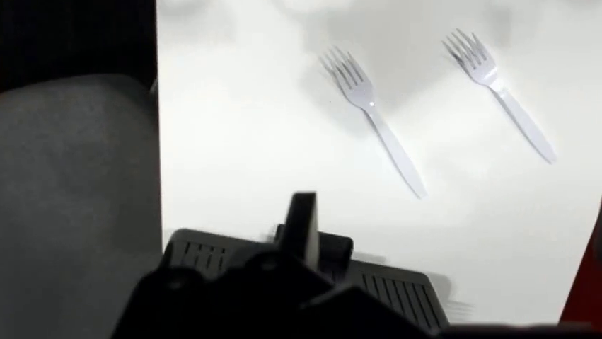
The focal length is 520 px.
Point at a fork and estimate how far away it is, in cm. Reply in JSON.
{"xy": [349, 75], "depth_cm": 45.6}
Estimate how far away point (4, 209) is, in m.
0.72
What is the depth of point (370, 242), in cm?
51.6
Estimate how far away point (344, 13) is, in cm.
43.9
